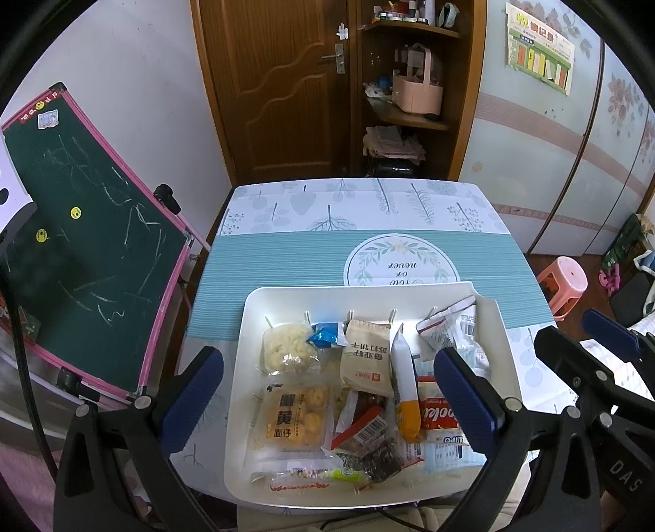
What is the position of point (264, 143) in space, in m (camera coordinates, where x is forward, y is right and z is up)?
(1.485, -0.412, 0.810)

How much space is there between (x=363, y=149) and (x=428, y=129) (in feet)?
1.697

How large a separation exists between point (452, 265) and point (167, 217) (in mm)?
724

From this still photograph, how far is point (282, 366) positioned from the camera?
0.888ft

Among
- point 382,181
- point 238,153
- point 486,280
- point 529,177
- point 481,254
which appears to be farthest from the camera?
point 238,153

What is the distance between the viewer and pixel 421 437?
0.633ft

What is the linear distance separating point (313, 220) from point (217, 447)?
0.439 metres

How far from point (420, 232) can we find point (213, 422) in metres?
0.486

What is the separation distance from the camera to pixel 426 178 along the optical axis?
45.23 inches

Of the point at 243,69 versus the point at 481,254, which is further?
the point at 243,69

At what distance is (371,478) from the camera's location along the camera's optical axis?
0.197 meters

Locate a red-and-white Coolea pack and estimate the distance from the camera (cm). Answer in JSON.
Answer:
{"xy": [440, 414], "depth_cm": 20.2}

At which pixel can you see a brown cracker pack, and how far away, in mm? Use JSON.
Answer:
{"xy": [366, 357], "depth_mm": 273}

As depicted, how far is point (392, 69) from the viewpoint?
106.3 cm

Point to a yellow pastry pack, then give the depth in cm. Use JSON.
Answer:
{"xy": [297, 414], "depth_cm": 22.3}

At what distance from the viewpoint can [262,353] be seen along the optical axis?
31.0 cm

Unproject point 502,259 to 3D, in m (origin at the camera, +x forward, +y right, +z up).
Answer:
(0.426, 0.358, 0.017)

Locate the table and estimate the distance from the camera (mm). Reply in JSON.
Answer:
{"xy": [286, 254], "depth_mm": 452}

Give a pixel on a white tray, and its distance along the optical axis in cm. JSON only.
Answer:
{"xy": [253, 328], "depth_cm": 29.8}

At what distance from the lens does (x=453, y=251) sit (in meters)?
0.442

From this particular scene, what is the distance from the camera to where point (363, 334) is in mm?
315

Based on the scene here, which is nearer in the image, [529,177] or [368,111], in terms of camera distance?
[529,177]

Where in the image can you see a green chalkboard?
[89,246]
